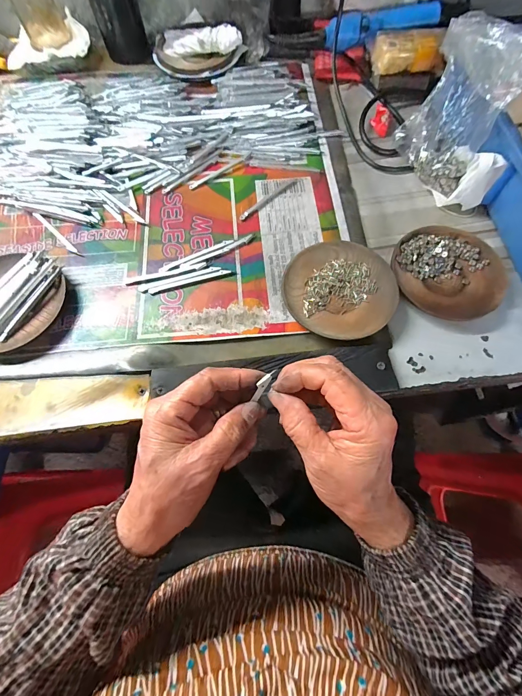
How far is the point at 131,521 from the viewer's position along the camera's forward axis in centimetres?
19.3

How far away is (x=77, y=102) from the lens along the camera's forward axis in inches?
16.36

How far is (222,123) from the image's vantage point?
0.419m

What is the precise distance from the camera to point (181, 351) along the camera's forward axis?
1.037ft

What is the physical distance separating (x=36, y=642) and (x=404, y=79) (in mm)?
699

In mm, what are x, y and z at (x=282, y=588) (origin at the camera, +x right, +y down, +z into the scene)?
(20, 224, 295)

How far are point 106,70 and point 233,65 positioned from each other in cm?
19.5

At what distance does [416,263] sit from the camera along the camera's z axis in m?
0.345

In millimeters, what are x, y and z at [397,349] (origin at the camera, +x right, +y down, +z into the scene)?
(138, 1, 319)

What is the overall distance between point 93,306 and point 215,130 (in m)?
0.281

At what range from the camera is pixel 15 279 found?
327 mm

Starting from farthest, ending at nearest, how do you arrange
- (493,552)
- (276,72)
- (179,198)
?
(493,552) → (276,72) → (179,198)

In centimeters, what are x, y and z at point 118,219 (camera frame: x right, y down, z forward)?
(-17.1, -15.4, 38.0)

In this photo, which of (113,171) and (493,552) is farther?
(493,552)

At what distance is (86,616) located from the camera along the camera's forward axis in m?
0.192

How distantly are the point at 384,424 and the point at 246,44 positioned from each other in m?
0.597

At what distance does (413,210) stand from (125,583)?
45.7cm

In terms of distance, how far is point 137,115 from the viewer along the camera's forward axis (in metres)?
0.410

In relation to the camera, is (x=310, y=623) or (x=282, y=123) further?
(x=282, y=123)

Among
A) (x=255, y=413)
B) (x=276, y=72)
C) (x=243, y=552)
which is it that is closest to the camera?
(x=255, y=413)

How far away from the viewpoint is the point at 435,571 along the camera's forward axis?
0.217 m

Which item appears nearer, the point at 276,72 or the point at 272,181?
the point at 272,181

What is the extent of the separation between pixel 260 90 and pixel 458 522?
1.071m
